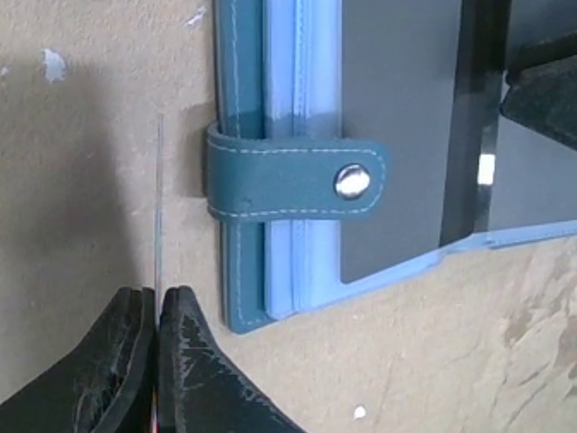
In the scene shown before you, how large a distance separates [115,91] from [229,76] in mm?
28

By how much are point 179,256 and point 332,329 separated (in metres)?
0.067

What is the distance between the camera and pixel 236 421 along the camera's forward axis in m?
0.081

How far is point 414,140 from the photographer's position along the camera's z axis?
0.698 ft

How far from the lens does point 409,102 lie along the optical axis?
20.6 centimetres

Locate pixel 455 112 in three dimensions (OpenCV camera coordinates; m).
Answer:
(0.047, -0.030, 0.218)

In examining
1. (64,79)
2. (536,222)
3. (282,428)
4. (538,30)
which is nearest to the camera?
(282,428)

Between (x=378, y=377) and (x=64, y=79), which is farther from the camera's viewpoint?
(x=378, y=377)

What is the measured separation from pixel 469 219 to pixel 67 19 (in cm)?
14.2

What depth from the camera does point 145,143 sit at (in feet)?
0.570

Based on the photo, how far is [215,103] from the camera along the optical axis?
18.2cm

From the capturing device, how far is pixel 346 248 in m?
0.211

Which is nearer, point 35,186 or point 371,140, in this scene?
point 35,186

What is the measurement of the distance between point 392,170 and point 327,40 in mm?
46

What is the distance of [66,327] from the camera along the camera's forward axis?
178 mm

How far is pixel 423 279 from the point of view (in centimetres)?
25.7

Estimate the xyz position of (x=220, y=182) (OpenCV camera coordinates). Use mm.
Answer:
(-17, -8, 179)

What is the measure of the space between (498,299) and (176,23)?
0.177 m

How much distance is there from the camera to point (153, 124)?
0.173m

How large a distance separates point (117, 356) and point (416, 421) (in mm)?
205

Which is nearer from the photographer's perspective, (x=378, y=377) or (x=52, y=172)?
(x=52, y=172)

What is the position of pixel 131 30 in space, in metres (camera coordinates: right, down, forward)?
(-0.036, -0.042, 0.161)

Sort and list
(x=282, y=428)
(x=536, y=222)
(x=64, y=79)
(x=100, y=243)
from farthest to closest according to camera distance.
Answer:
(x=536, y=222) → (x=100, y=243) → (x=64, y=79) → (x=282, y=428)
